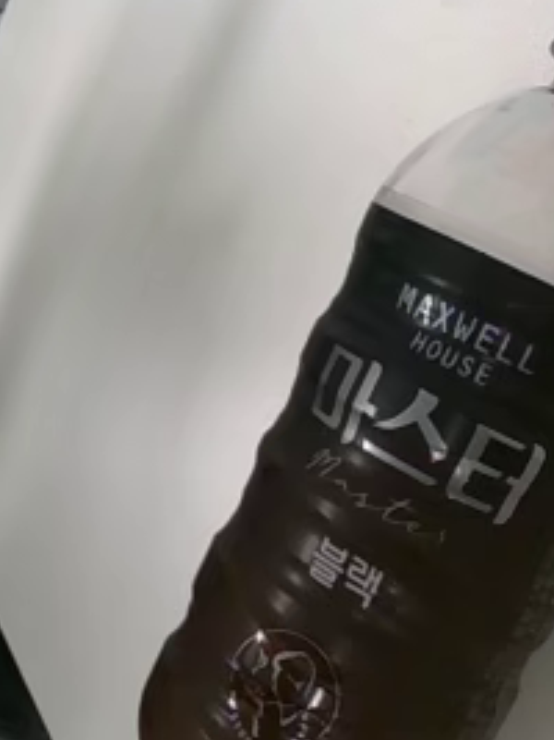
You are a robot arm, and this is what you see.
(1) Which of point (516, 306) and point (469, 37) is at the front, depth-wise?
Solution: point (516, 306)
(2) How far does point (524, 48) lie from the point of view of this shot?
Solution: 11.8 inches
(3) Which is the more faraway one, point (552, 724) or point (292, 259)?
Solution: point (292, 259)
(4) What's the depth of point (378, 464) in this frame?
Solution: 7.5 inches
